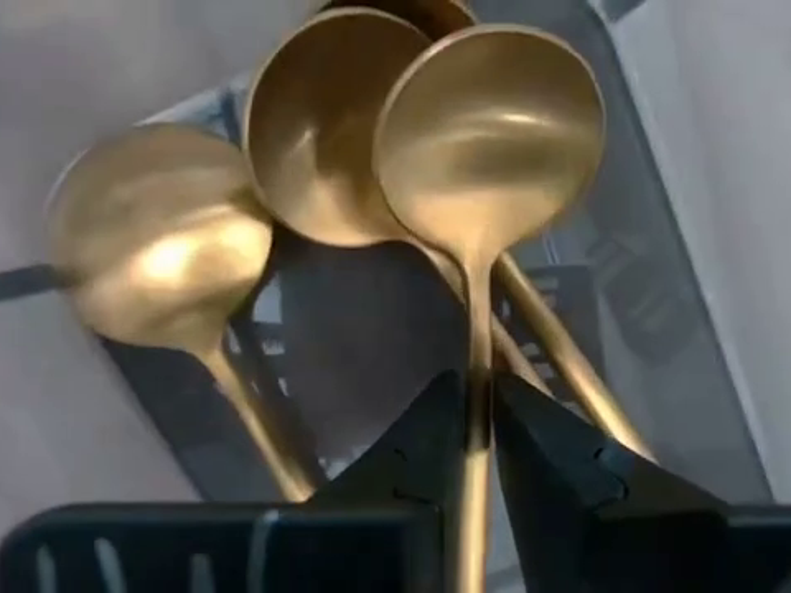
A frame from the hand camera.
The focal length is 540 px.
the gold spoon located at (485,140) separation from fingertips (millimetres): 49
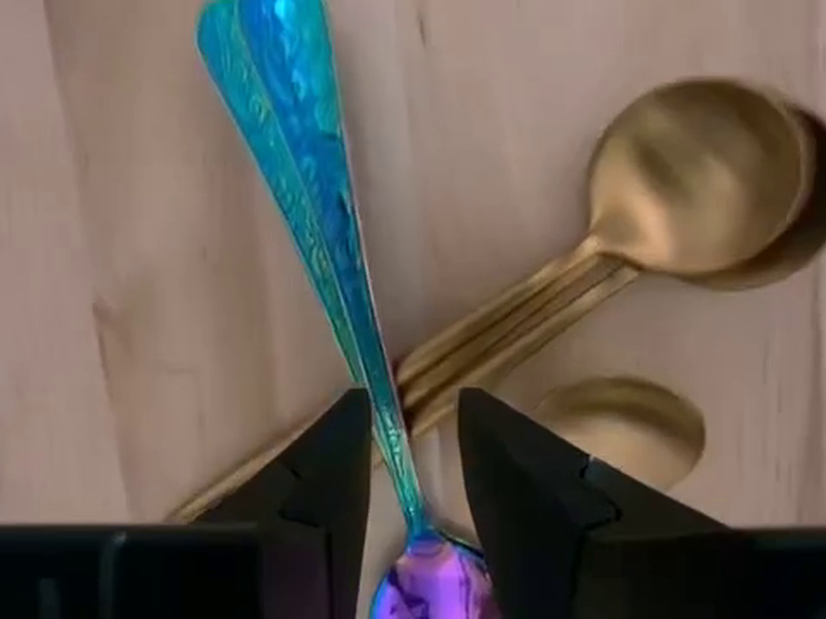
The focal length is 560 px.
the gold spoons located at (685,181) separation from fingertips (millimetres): 72
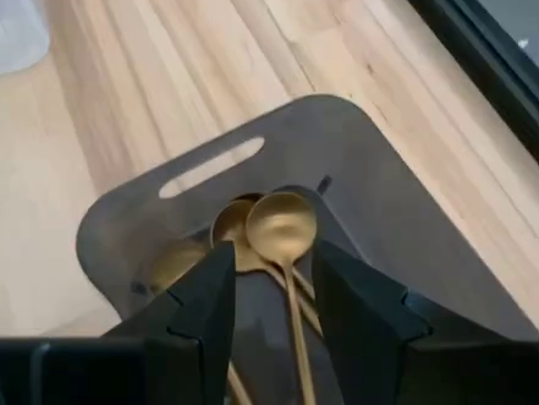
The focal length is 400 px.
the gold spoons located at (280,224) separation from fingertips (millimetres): 120
